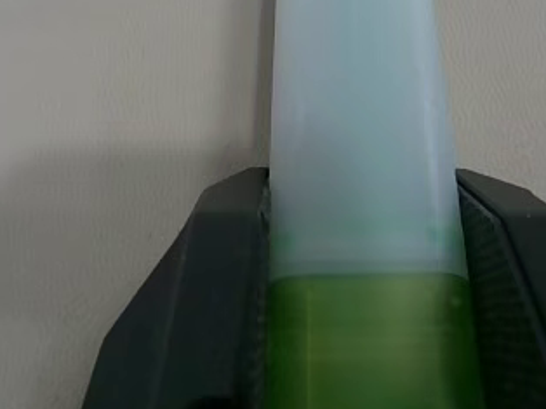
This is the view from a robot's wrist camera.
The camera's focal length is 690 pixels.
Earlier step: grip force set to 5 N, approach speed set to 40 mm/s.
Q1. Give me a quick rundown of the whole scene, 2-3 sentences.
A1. A rounded, tube-like object sits between two dark gripper fingers, cloudy white on its upper part and green on its lower part. Behind it is a plain off-white surface with a fine texture. There's a soft shadow to the left of the object, and the view is very close up.

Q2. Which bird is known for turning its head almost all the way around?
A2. The owl

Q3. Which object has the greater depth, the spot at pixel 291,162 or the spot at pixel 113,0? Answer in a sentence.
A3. The spot at pixel 113,0 is the more distant one.

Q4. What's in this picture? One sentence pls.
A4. A close-up of a cloudy white and green tube-like object between two black gripper fingers, against a pale textured surface.

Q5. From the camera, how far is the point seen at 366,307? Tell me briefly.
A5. Somewhere near 3.2 inches.

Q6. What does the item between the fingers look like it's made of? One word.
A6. Plastic

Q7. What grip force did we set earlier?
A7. 5 N

